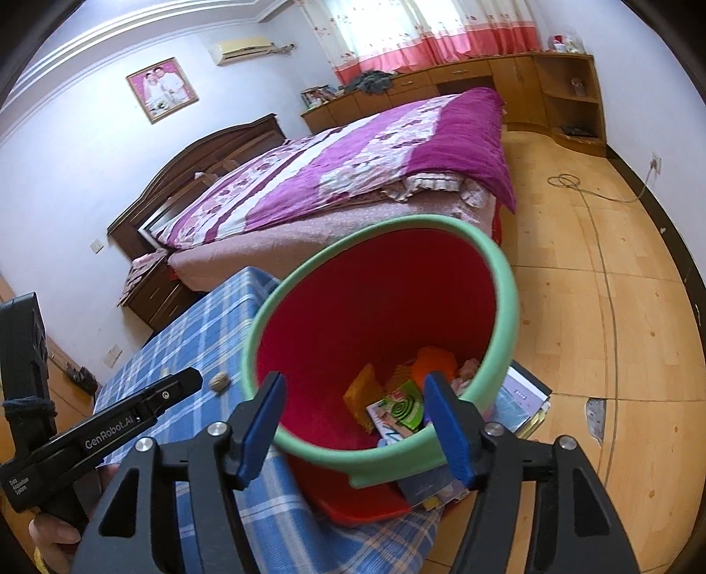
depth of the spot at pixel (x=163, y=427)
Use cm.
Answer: The camera sees the spot at pixel (x=163, y=427) at a depth of 26.5 cm.
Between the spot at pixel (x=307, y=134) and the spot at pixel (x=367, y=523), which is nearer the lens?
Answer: Of the spot at pixel (x=367, y=523) and the spot at pixel (x=307, y=134), the one in front from the camera's view is the spot at pixel (x=367, y=523).
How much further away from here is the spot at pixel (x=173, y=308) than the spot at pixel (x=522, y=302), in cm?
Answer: Along the optical axis, the spot at pixel (x=173, y=308) is offset behind the spot at pixel (x=522, y=302) by 80.9 cm.
